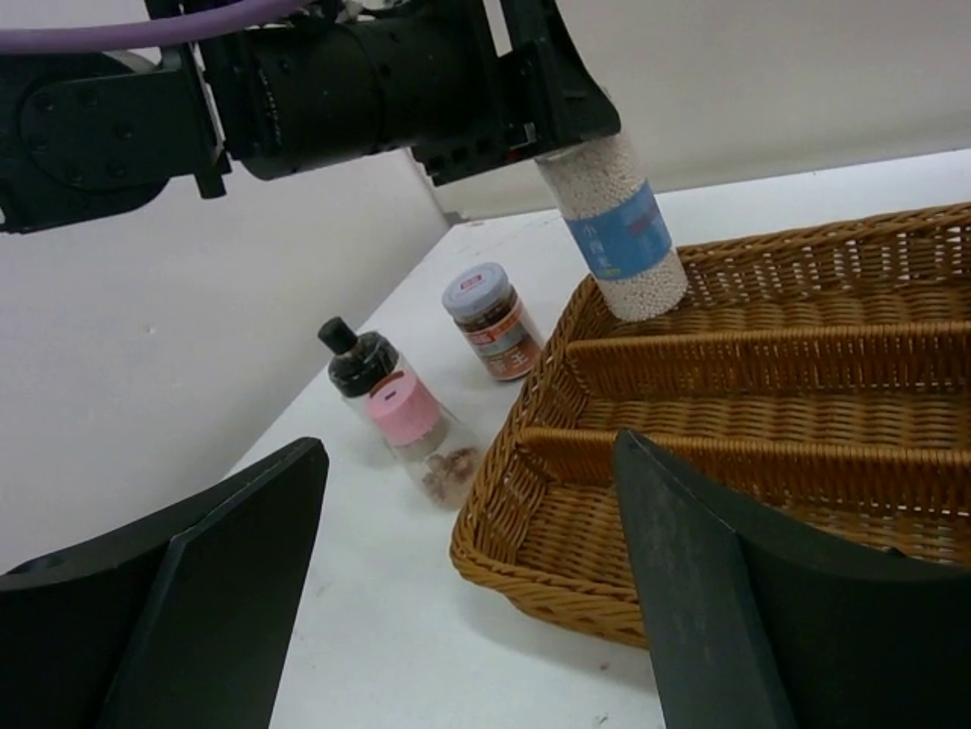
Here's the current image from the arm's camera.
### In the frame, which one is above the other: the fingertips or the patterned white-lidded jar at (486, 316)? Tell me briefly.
In the frame, the patterned white-lidded jar at (486, 316) is above the fingertips.

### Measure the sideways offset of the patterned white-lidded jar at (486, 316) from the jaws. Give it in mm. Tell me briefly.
Something like 5 mm to the right.

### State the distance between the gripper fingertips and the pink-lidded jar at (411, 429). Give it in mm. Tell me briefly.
That's about 281 mm.

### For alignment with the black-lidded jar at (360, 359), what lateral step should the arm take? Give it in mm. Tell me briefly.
Probably 98 mm to the left.

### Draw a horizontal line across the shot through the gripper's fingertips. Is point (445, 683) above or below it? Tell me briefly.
Point (445, 683) appears below the gripper's fingertips in the shot.

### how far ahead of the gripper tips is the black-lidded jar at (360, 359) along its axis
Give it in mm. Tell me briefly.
241 mm from the fingertips.

